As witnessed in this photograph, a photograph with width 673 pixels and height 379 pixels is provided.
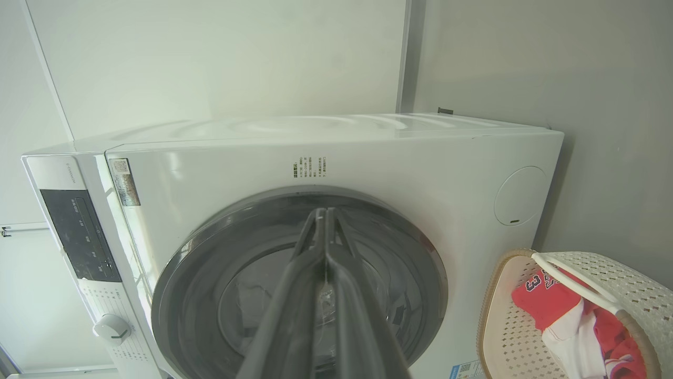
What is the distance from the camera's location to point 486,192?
43.6 centimetres

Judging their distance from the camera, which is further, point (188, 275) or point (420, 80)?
point (420, 80)

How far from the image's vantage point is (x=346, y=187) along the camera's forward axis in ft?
1.30

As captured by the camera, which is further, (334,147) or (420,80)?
(420,80)

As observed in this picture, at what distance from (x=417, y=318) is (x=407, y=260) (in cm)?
12.7

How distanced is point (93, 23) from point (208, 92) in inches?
14.09

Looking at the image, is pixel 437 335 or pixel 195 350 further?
pixel 437 335

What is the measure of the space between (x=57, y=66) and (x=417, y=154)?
1.08m

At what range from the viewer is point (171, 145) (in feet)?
1.16

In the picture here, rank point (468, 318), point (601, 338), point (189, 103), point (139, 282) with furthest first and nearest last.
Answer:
point (189, 103) > point (468, 318) > point (139, 282) > point (601, 338)

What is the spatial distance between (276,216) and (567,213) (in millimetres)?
510

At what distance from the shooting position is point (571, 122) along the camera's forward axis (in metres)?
0.44

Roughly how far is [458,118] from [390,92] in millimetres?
356

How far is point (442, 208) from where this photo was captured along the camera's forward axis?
433 mm

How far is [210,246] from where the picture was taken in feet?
1.21

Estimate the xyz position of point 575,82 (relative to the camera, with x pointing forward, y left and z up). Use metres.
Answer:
(0.428, -0.410, 0.223)

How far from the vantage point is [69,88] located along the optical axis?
2.485 ft

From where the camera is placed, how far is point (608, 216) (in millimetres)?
392

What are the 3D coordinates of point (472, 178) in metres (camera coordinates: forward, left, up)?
(0.423, -0.221, 0.054)

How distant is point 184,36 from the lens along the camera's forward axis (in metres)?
0.76

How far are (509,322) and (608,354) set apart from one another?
0.16 metres

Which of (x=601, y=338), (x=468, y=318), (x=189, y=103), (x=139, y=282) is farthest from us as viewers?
(x=189, y=103)

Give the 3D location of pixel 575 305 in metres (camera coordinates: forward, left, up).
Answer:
(0.340, -0.322, -0.127)
